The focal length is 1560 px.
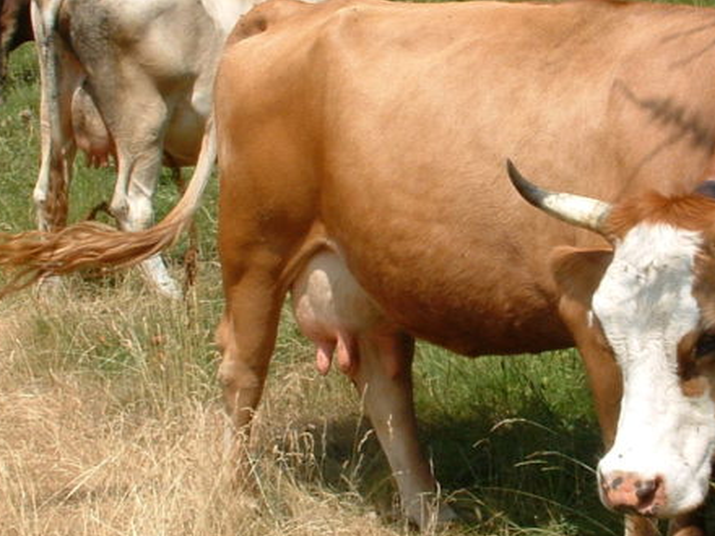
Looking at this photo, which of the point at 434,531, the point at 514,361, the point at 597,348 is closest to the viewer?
the point at 597,348

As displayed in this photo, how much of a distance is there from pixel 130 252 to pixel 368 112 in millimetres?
1621

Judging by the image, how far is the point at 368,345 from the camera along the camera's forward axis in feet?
20.0

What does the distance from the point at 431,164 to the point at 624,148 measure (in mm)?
746

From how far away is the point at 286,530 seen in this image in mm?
5668

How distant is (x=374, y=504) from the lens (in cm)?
619

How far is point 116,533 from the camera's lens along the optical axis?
561 centimetres

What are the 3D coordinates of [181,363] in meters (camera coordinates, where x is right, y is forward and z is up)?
(-0.79, 7.12, -0.42)

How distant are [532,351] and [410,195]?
0.68 metres

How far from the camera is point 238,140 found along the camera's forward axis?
6.07 metres

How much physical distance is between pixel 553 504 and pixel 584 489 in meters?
0.13

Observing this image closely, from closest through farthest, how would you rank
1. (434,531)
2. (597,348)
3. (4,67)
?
(597,348) → (434,531) → (4,67)

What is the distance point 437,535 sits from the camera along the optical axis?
5.61 metres

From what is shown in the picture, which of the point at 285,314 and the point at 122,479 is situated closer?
the point at 122,479

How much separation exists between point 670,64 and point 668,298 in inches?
47.3

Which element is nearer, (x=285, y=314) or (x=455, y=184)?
(x=455, y=184)

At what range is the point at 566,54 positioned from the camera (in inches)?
204

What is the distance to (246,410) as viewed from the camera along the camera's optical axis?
6.39 meters

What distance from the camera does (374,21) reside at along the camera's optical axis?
19.2 feet

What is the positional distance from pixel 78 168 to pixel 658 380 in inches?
319

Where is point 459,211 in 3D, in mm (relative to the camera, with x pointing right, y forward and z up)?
(339, 5198, 187)

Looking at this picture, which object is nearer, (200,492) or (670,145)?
(670,145)

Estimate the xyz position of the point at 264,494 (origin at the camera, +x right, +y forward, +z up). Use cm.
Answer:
(-35, 597, -85)
